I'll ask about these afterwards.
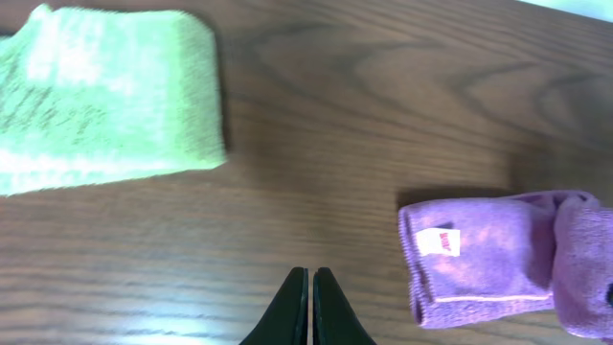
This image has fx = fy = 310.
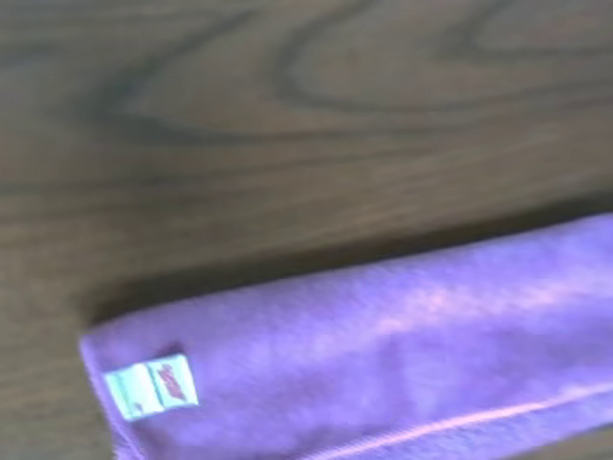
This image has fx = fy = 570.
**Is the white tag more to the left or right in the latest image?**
left

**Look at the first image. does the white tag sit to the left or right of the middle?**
right

